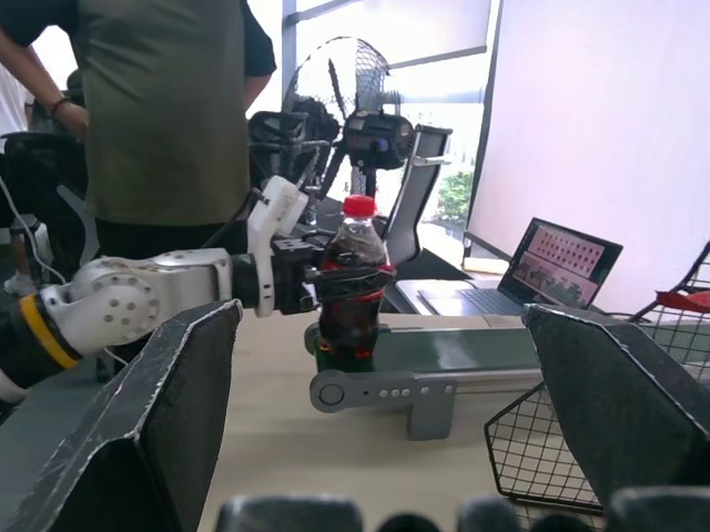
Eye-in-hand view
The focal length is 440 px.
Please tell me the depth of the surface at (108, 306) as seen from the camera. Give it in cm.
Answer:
Depth: 30.0 centimetres.
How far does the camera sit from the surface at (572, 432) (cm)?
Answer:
8.4 centimetres, roughly.
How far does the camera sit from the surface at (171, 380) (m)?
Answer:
Its depth is about 0.065 metres.
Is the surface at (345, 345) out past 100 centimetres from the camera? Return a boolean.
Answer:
false
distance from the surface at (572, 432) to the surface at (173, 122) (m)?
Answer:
Somewhere around 1.002 metres.
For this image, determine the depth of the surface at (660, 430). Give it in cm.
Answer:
Its depth is about 6.3 centimetres.
